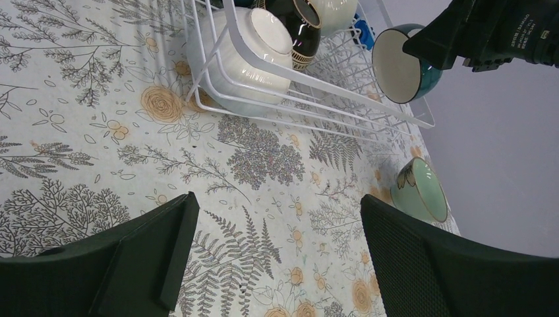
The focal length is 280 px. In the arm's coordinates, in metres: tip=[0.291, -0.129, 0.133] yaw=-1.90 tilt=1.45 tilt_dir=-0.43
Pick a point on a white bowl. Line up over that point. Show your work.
White bowl: at (264, 34)
Spot straight below the gripper: (177, 244)
Gap right in the picture ~ 0.007 m
Gap up in the picture ~ 0.177 m
Picture right, in the arm's axes = (cos(yaw), sin(yaw)) = (cos(-1.90), sin(-1.90)) = (-0.323, -0.946)
Picture up, in the arm's axes = (-sin(yaw), cos(yaw)) = (0.946, -0.323)
Move = gap right * picture right + gap up * picture up = 0.007 * (-0.323, -0.946) + 0.177 * (0.946, -0.323) = (0.165, -0.064) m
Target = tip + move = (0.291, -0.129) + (0.165, -0.064) = (0.456, -0.193) m
Distance to move = sqrt(0.165**2 + (-0.064)**2) = 0.177 m
Already lined up (within 0.02 m)? 0.177 >= 0.02, so no
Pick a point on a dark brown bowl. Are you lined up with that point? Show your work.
Dark brown bowl: at (296, 13)
Spot straight below the gripper: (177, 244)
Gap right in the picture ~ 0.057 m
Gap up in the picture ~ 0.270 m
Picture right, in the arm's axes = (cos(yaw), sin(yaw)) = (cos(-1.90), sin(-1.90)) = (-0.323, -0.946)
Picture up, in the arm's axes = (-sin(yaw), cos(yaw)) = (0.946, -0.323)
Move = gap right * picture right + gap up * picture up = 0.057 * (-0.323, -0.946) + 0.270 * (0.946, -0.323) = (0.237, -0.141) m
Target = tip + move = (0.291, -0.129) + (0.237, -0.141) = (0.528, -0.270) m
Distance to move = sqrt(0.237**2 + (-0.141)**2) = 0.276 m
Lined up (within 0.02 m)? 0.276 >= 0.02, so no
